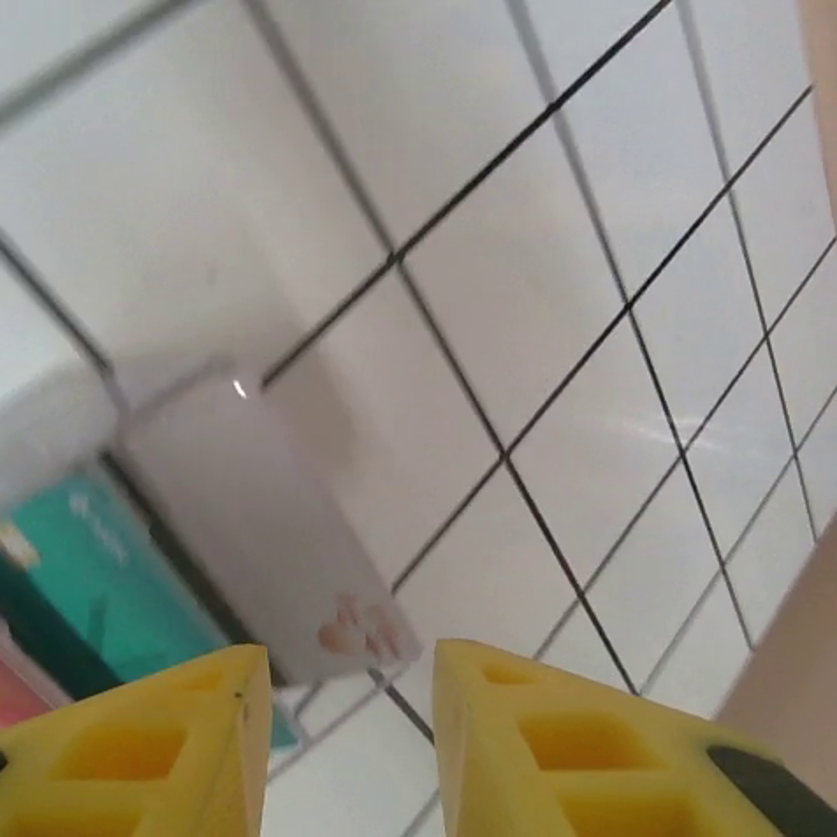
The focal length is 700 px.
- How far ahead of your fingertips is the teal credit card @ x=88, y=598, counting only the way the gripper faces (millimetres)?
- Approx. 47 mm
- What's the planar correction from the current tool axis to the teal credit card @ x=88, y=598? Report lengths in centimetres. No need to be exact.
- Left by 5 cm, down by 3 cm
